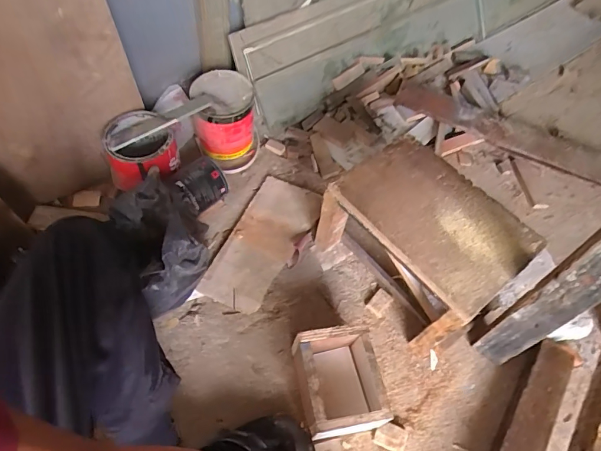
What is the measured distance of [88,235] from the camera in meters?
0.527

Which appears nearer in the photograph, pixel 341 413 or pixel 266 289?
pixel 341 413

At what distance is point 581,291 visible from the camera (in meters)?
0.583

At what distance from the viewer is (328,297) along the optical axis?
86.1 centimetres

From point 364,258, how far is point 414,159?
0.785ft

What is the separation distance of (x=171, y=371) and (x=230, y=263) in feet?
1.005

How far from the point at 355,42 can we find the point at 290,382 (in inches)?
36.07

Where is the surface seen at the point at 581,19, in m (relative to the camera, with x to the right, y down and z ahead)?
(0.996, -0.734, 1.550)

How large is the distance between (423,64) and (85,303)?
1169 millimetres

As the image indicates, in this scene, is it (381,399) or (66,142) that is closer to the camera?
(381,399)

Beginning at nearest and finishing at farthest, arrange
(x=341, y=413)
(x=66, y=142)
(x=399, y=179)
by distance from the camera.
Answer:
1. (x=341, y=413)
2. (x=399, y=179)
3. (x=66, y=142)

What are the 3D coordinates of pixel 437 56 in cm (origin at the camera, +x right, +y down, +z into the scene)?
(41.5, -51.5, 129.1)

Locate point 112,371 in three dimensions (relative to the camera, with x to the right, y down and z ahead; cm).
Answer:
(-24.4, 18.9, 51.2)

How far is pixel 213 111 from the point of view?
0.919 metres

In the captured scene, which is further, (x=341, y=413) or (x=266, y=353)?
(x=266, y=353)

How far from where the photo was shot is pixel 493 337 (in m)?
0.772

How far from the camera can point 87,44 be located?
0.772m

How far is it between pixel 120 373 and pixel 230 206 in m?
0.523

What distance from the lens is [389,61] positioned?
117.6cm

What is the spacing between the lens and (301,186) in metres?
1.016

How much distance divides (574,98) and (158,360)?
1366mm

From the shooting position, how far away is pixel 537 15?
1532mm

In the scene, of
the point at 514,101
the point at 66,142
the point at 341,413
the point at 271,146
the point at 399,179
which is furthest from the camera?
the point at 514,101
